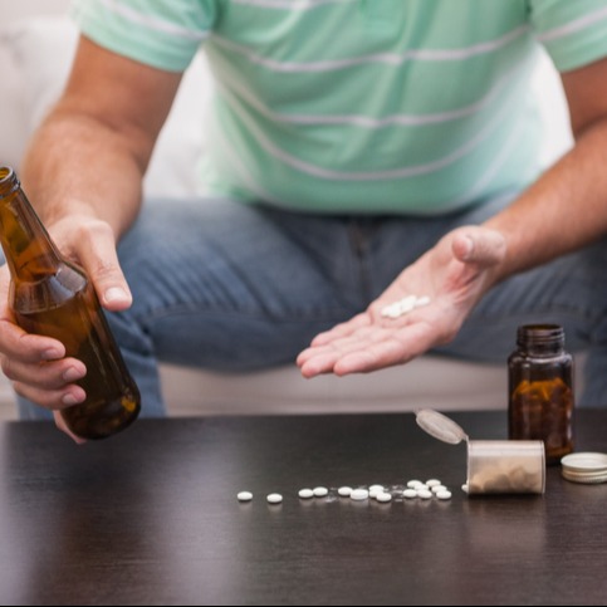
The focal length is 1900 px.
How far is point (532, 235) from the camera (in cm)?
146.5
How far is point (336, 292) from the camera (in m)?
1.639
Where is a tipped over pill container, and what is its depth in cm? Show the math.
Position in the image: (492, 458)
Edges: (416, 420), (544, 484)
Apparent size = sqrt((544 - 416)^2 + (484 - 420)^2) = 143 px
Real size ≈ 8.6 cm
Depth = focal length * real size / apparent size = 1900 * 8.6 / 143 = 114.3 cm
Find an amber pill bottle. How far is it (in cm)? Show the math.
Position in the image: (542, 390)
Edges: (535, 324), (548, 464)
Apparent size = sqrt((548 - 535)^2 + (464 - 324)^2) = 141 px
Real size ≈ 8.9 cm
Depth = focal length * real size / apparent size = 1900 * 8.9 / 141 = 119.9 cm
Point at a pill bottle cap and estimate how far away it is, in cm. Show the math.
Position in the image: (440, 426)
Edges: (416, 412), (466, 440)
Apparent size = sqrt((466 - 416)^2 + (440 - 412)^2) = 57 px
Real size ≈ 3.7 cm
Depth = focal length * real size / apparent size = 1900 * 3.7 / 57 = 123.3 cm
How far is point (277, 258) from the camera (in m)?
1.648
